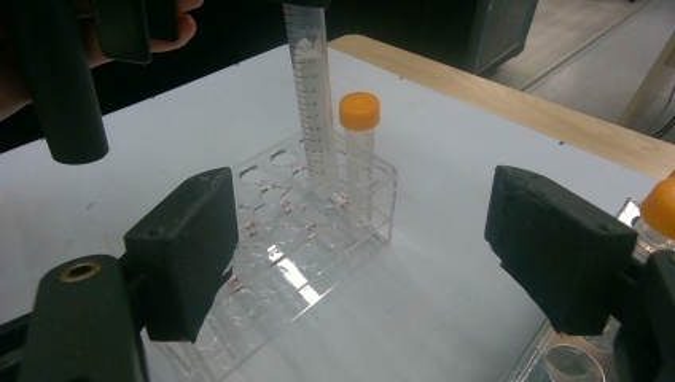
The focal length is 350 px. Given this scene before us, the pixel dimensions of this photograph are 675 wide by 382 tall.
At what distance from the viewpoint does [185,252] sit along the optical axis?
0.070 m

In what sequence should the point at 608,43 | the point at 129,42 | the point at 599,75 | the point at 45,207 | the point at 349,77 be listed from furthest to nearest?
the point at 608,43 → the point at 599,75 → the point at 349,77 → the point at 45,207 → the point at 129,42

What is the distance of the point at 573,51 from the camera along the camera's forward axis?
1.989 metres

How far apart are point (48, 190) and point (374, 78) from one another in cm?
37.0

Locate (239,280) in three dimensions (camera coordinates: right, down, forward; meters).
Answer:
(-0.048, 0.044, 0.168)

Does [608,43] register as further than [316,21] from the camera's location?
Yes

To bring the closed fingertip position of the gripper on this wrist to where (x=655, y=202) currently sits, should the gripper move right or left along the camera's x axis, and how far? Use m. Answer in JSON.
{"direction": "right", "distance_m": 0.096}

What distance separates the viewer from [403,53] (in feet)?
1.753

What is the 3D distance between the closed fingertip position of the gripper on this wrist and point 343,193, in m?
0.088

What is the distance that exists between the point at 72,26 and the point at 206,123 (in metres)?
0.252

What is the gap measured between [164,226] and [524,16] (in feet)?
6.630

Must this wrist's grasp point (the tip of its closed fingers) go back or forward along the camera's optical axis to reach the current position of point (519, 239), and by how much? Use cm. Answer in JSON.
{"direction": "back", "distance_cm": 3.4}

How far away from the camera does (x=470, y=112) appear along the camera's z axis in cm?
37.9

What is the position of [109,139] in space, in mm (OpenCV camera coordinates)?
(-250, -56, 377)

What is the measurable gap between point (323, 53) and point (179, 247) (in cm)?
10.8

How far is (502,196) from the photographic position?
3.28 inches

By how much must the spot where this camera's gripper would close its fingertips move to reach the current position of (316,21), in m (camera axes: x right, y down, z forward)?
(-0.017, -0.074, 0.024)

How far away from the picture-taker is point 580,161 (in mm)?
314

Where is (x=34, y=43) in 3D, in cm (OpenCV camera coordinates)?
(-12.0, -5.8, 13.6)

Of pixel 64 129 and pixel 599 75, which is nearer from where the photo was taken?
pixel 64 129

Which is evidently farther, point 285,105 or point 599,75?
point 599,75

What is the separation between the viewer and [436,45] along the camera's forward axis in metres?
1.367

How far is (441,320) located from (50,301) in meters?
0.208

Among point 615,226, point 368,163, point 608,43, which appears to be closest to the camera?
point 615,226

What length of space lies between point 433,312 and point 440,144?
0.178m

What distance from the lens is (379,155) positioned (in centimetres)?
33.6

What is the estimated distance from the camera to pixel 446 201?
0.289m
